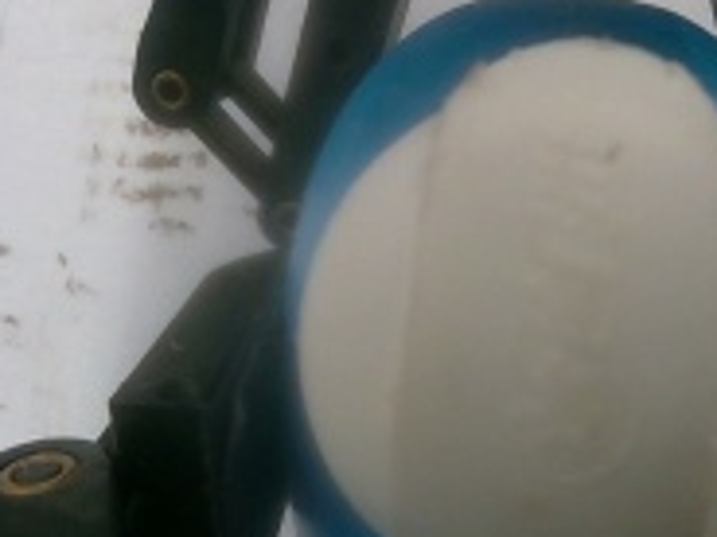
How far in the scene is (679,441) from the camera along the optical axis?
0.063 m

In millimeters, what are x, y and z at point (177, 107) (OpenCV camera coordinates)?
(-23, -21, 113)

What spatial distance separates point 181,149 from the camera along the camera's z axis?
28.7 centimetres

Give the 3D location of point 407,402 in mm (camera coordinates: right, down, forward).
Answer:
(4, 10, 66)

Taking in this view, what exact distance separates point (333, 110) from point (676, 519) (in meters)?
0.066

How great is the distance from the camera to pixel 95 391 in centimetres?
28.2

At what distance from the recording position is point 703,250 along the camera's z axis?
62 millimetres

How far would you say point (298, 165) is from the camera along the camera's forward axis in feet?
0.371

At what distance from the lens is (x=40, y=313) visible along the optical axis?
0.288 metres

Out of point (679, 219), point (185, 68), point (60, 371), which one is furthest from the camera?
point (60, 371)

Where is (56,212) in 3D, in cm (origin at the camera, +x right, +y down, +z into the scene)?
(-9.9, -1.9, 29.1)

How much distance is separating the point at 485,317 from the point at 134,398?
0.030 metres

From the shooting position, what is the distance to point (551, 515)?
0.066 m

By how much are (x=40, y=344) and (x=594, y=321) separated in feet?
0.838

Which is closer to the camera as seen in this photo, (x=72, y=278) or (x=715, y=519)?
(x=715, y=519)

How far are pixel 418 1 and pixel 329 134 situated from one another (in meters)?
0.190

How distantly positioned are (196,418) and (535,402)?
28 mm

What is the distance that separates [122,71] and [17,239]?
0.215 ft

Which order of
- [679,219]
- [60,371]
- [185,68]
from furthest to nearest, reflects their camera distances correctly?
[60,371] → [185,68] → [679,219]

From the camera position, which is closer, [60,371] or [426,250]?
[426,250]

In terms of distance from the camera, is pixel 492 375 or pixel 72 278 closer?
pixel 492 375

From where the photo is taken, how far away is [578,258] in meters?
0.062

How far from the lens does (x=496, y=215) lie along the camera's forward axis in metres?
0.063
